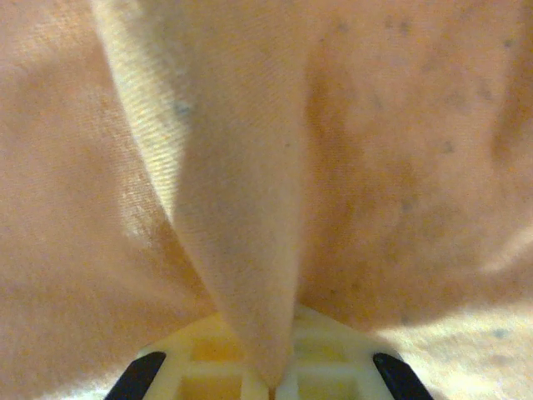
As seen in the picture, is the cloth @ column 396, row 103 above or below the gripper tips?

above

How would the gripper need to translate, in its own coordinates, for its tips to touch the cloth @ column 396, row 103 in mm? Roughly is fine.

right 31 mm, up 58 mm, forward 13 mm

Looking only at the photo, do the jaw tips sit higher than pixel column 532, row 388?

yes

